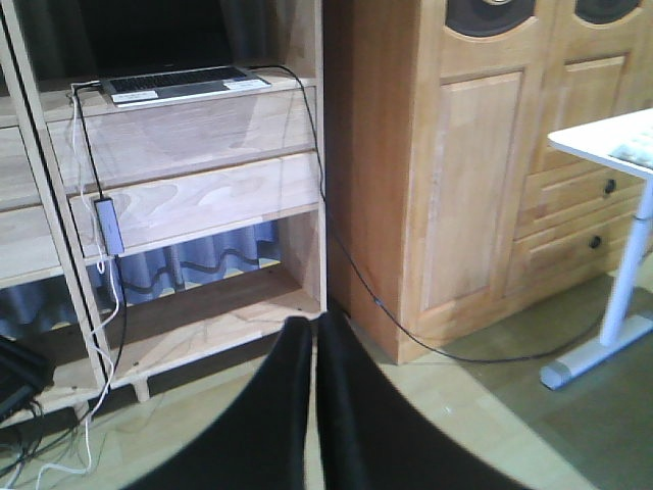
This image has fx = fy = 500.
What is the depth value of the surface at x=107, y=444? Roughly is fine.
1.2 m

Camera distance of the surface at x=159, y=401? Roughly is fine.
1.3 m

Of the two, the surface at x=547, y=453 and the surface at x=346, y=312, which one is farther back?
The surface at x=346, y=312

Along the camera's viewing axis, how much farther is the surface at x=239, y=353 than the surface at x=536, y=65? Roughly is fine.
0.3 m

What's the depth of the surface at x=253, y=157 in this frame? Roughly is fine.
1.1 m

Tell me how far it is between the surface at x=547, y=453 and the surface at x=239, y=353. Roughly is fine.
0.8 m

